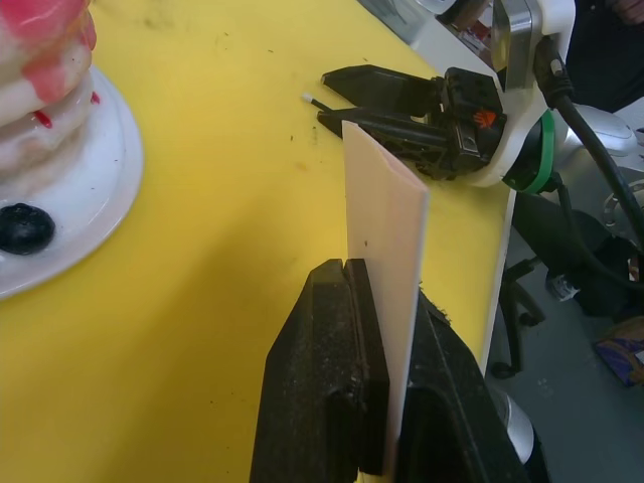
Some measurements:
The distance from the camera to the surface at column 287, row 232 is 0.172m.
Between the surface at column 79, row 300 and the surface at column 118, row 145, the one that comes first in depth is the surface at column 79, row 300.
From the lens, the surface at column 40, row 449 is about 0.093m away.
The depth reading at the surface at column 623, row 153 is 0.237m.
